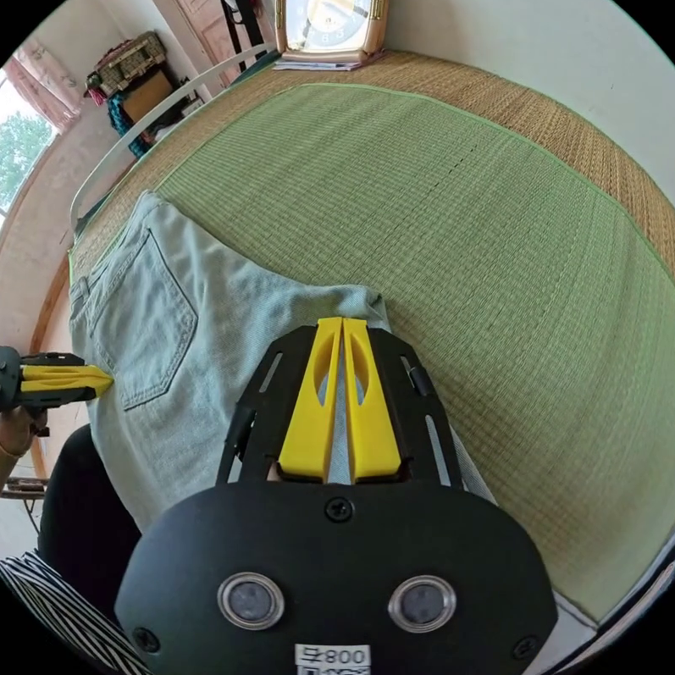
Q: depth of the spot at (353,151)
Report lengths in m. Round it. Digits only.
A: 0.26
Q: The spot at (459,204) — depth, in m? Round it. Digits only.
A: 0.21
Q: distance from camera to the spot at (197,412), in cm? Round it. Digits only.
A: 21
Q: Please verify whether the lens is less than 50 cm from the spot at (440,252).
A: Yes
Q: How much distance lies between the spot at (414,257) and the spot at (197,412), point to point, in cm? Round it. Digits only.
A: 26
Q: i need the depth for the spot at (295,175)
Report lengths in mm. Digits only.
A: 271
